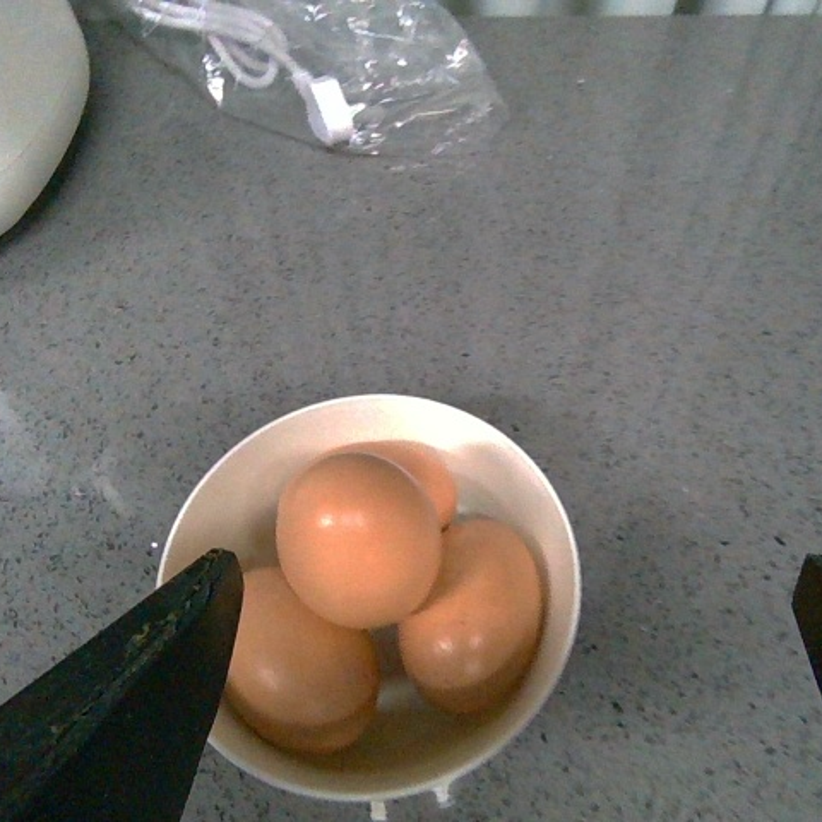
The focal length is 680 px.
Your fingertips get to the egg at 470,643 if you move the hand 0.1 in to the left, 2.9 in down and 2.0 in forward.
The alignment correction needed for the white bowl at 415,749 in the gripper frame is 0.7 in to the left and 3.9 in down.
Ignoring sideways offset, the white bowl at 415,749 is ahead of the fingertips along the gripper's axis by 1.5 in.
